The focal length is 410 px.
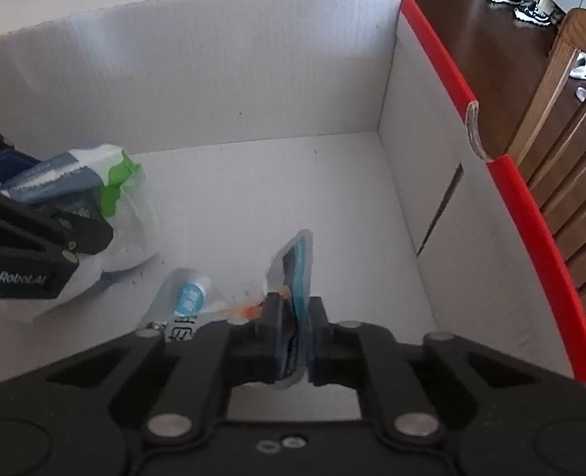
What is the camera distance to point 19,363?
7.27 inches

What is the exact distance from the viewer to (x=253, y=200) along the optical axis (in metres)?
0.245

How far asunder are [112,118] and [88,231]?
96 millimetres

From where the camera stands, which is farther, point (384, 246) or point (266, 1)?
point (384, 246)

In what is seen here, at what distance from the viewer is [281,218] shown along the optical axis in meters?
0.239

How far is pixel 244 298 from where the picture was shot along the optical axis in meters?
0.213

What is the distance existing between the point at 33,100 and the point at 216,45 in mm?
120

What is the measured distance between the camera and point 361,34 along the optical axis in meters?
0.209

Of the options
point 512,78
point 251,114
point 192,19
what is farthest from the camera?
point 512,78

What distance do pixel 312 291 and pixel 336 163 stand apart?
89 mm

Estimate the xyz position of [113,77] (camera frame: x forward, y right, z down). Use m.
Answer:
(0.210, -0.103, -0.090)

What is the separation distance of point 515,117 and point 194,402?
1.710 metres

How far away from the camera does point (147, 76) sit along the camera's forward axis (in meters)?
0.214

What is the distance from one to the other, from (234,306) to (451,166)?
12.4cm

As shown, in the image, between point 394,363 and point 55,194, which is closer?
point 394,363

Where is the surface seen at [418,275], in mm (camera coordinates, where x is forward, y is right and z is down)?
(221, 68, 21)

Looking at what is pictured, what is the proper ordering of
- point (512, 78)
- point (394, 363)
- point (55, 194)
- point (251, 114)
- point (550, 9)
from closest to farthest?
point (394, 363) → point (55, 194) → point (251, 114) → point (512, 78) → point (550, 9)

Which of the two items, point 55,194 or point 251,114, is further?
point 251,114

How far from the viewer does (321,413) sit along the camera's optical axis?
0.588 ft

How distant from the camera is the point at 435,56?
165 millimetres

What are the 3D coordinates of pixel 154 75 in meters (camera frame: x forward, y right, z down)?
(0.215, -0.079, -0.091)

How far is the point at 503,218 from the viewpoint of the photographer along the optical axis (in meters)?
0.131

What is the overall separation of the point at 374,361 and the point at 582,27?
1.968 feet
